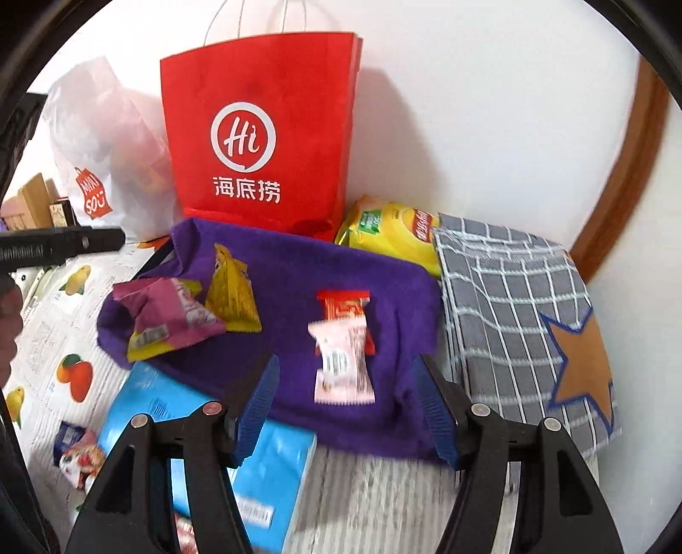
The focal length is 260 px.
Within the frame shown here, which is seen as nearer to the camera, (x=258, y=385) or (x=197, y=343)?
(x=258, y=385)

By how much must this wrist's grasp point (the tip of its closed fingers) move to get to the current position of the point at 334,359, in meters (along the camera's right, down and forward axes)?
(-0.011, 0.022, 0.088)

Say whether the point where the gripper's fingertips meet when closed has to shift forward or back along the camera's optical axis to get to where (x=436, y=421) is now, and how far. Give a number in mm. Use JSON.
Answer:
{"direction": "back", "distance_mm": 48}

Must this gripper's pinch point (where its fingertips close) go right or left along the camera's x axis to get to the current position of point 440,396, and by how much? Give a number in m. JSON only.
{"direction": "right", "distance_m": 0.031}

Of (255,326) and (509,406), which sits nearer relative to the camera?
(509,406)

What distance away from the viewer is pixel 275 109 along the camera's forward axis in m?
0.205

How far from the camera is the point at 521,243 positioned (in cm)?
31.3

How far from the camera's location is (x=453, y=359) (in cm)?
24.4

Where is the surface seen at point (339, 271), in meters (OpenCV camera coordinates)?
(-0.008, -0.022, 0.307)

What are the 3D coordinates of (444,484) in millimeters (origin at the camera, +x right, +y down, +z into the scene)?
(84, 165, 167)

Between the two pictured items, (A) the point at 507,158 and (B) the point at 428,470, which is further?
(A) the point at 507,158

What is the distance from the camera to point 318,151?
0.234 m

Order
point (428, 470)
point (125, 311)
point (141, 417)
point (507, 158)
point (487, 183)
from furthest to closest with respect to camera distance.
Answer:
point (487, 183) → point (507, 158) → point (125, 311) → point (428, 470) → point (141, 417)

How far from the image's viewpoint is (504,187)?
13.18 inches

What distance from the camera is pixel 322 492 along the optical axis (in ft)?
0.522

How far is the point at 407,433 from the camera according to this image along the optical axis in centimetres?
16.9

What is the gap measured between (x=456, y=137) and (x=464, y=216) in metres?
0.133

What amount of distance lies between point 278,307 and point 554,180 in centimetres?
45.8

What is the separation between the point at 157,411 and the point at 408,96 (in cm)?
41.7

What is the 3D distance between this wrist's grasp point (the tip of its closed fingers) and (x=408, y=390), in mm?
91

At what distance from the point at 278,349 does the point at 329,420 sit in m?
0.083

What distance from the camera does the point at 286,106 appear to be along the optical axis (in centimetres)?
20.1

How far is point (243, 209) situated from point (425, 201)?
10.43 inches

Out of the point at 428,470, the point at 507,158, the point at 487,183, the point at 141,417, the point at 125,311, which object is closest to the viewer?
the point at 141,417

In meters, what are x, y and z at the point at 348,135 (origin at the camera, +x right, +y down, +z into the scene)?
(0.002, -0.167, 0.249)

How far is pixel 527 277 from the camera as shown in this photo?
0.297 meters

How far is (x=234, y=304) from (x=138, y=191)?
238 mm
